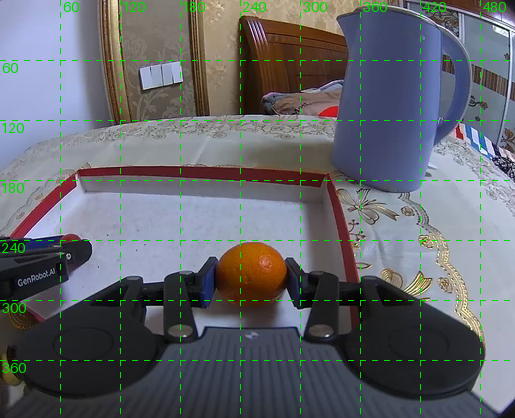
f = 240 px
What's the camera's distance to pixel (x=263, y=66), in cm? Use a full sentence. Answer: The z-distance from the camera to pixel (x=263, y=66) is 97.8 cm.
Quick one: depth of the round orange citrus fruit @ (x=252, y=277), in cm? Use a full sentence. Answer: The z-distance from the camera to the round orange citrus fruit @ (x=252, y=277) is 11.4 cm.
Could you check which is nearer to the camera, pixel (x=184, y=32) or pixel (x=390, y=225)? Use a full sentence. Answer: In this photo, of pixel (x=184, y=32) and pixel (x=390, y=225), the one closer to the camera is pixel (x=390, y=225).
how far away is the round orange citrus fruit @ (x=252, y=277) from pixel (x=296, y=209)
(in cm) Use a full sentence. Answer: Measured point to point, pixel (x=296, y=209) and the round orange citrus fruit @ (x=252, y=277) are 13.2 cm apart.
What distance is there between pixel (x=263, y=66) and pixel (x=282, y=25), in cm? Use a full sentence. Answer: Measured in 3D, the distance from pixel (x=263, y=66) to pixel (x=282, y=25) is 31.8 cm.
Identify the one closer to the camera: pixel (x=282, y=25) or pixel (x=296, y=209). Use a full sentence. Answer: Looking at pixel (x=282, y=25) and pixel (x=296, y=209), what sits nearer the lens is pixel (x=296, y=209).
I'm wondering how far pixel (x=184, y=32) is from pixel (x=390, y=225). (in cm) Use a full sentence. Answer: Measured in 3D, the distance from pixel (x=390, y=225) to pixel (x=184, y=32) is 97.6 cm.
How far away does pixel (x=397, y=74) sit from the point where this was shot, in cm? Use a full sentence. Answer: The distance from the camera to pixel (x=397, y=74) is 20.4 cm.
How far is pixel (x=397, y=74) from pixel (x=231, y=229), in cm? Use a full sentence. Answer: The straight-line distance between pixel (x=397, y=74) and pixel (x=231, y=229) is 24.7 cm.
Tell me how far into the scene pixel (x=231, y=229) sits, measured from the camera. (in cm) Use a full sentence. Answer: The estimated depth of pixel (x=231, y=229) from the camera is 21.5 cm.
